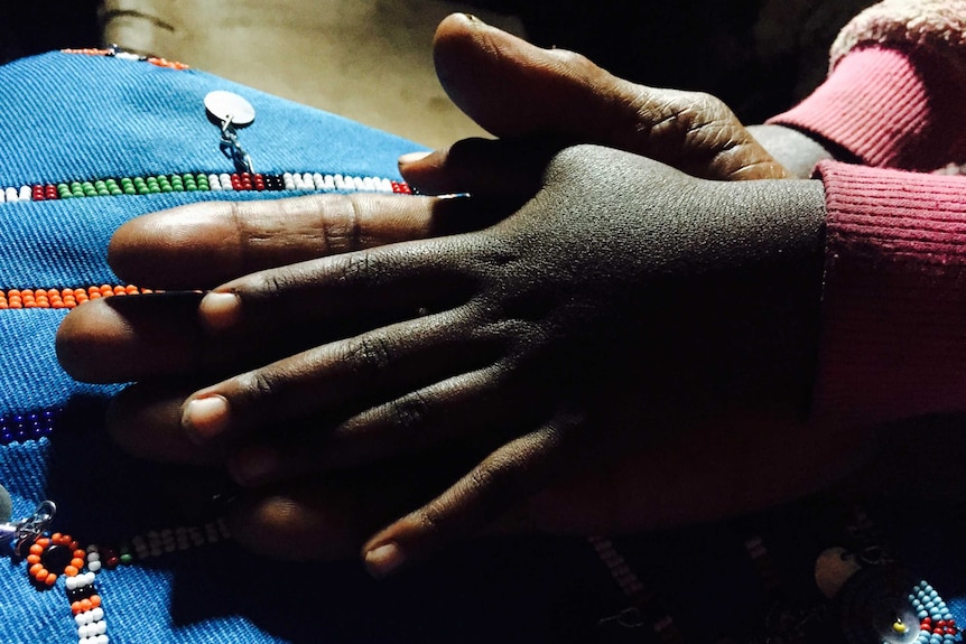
Question: Give me the depth of the silver charm at pixel [230, 123]. (Unit: inches)
Answer: 18.9

Question: The silver charm at pixel [230, 123] is how far from the spot at pixel [683, 463] in inches?
Answer: 8.9

Question: what depth is the spot at pixel [380, 417] at
(Unit: inches)
Answer: 15.2

